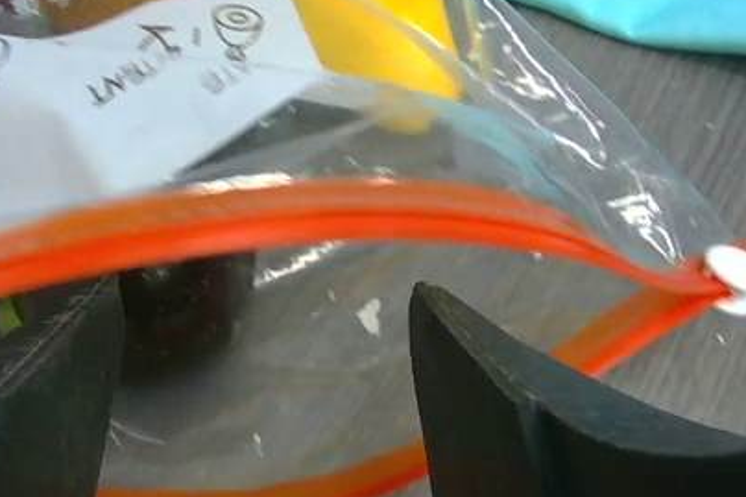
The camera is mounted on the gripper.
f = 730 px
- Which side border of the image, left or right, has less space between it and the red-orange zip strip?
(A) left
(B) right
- (A) left
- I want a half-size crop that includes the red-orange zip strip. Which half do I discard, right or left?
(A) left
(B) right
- (B) right
